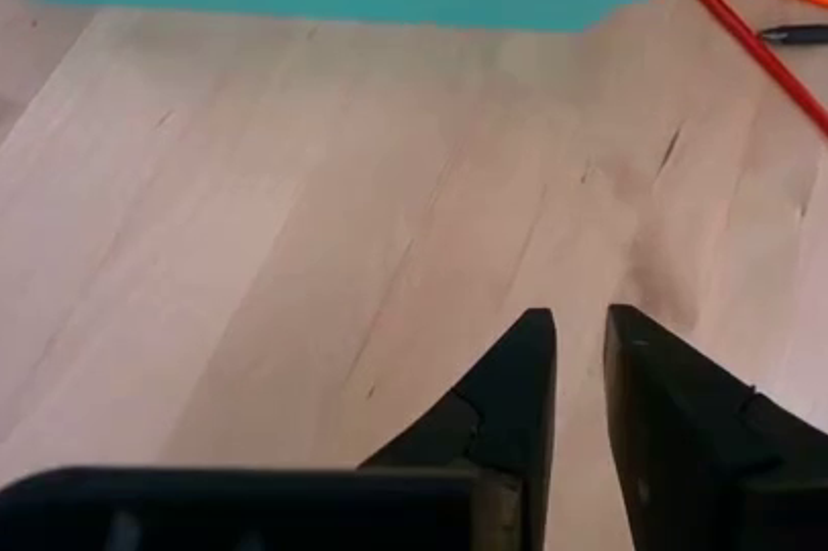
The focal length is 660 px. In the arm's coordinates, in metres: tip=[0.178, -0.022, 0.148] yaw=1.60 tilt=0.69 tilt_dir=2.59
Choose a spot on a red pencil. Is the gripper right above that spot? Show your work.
Red pencil: pixel (757, 47)
Spot straight below the gripper: (363, 347)
Error right in the picture ≈ 0.209 m
Error up in the picture ≈ 0.163 m
Picture right, in the arm's axes = (cos(yaw), sin(yaw)) = (cos(1.60), sin(1.60)) = (-0.029, 1.000)
Picture up, in the arm's axes = (-sin(yaw), cos(yaw)) = (-1.000, -0.029)
Move = error right × picture right + error up × picture up = 0.209 × (-0.029, 1.000) + 0.163 × (-1.000, -0.029) = (-0.169, 0.204) m
Goal = tip + move = (0.178, -0.022) + (-0.169, 0.204) = (0.009, 0.182) m
Length of the move = √((-0.169)² + 0.204²) = 0.265 m
Lined up (within 0.02 m)? 0.265 ≥ 0.02, so no
